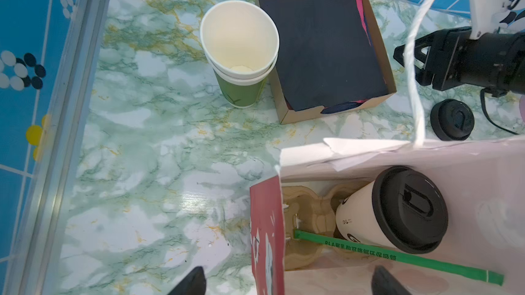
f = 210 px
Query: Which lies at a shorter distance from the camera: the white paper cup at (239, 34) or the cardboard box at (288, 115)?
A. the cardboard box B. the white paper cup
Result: B.
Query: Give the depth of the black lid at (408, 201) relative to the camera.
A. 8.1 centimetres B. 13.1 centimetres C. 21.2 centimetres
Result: C.
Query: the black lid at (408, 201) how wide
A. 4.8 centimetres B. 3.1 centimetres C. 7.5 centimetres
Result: C.
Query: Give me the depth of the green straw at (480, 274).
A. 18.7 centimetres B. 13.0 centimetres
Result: A.
